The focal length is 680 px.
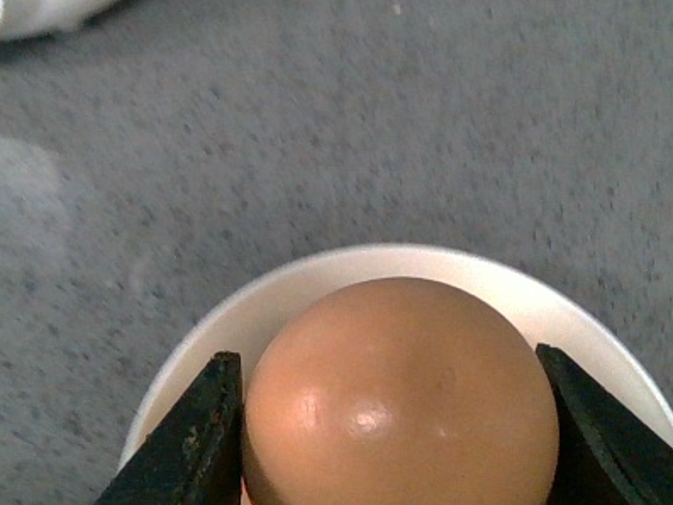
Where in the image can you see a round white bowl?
(283, 316)

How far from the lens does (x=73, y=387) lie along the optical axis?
19.9cm

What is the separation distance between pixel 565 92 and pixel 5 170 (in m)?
0.220

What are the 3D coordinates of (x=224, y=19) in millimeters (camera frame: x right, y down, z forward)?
(-51, -107, 303)

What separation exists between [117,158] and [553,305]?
0.171 metres

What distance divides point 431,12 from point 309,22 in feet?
0.183

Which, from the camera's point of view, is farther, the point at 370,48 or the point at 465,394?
the point at 370,48

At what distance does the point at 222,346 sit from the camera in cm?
15.5

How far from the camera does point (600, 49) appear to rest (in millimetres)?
286

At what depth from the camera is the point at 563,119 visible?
261 mm

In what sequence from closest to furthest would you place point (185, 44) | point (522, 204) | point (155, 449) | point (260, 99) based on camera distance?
1. point (155, 449)
2. point (522, 204)
3. point (260, 99)
4. point (185, 44)

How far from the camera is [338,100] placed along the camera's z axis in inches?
10.59

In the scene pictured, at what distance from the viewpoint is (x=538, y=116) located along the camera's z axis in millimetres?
263

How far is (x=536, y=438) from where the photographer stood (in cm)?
8.3

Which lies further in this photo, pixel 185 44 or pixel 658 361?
pixel 185 44

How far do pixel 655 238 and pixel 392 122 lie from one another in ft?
0.334

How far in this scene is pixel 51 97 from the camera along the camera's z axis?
10.76 inches

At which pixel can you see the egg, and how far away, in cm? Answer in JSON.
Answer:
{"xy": [400, 432], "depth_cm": 8.1}

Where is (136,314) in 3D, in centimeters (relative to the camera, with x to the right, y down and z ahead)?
(-6.3, 1.9, 21.3)
